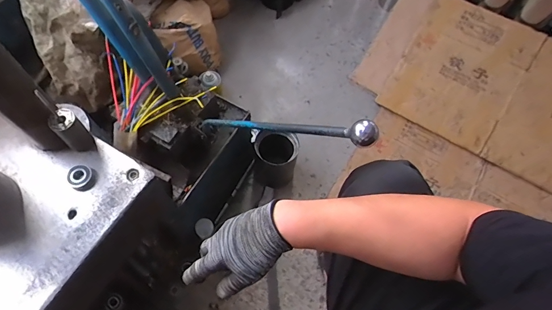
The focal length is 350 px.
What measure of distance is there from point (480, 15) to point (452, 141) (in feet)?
1.380

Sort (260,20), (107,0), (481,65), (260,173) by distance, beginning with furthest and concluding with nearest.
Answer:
(260,20), (481,65), (260,173), (107,0)

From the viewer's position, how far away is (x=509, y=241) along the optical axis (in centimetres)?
35.7

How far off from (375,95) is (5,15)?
102.2 centimetres

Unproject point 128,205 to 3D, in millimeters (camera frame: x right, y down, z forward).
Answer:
(-230, 79, 539)

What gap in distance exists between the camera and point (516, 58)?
109.2 cm

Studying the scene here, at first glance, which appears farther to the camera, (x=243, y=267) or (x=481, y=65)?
(x=481, y=65)

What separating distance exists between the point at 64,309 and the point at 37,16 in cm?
58.0

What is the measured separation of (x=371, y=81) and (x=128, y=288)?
3.167 feet

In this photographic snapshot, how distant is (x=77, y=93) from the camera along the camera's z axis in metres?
0.702

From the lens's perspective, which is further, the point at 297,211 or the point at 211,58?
the point at 211,58

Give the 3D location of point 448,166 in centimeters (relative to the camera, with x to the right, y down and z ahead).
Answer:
(53.3, 3.4, 106.7)

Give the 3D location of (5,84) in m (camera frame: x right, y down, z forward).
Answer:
(-0.353, -0.092, 0.451)

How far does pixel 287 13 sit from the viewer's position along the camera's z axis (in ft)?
4.493

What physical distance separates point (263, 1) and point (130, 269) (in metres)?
1.045

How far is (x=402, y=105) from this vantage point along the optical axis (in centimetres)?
114.1

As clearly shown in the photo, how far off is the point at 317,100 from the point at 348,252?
801 millimetres

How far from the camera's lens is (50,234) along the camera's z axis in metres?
0.511

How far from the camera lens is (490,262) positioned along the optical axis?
0.372 m

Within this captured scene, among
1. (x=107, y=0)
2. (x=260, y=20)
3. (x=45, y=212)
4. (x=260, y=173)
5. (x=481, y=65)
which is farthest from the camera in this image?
(x=260, y=20)

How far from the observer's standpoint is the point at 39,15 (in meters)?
0.675

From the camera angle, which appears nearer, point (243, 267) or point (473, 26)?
point (243, 267)

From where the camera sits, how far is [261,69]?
49.97 inches
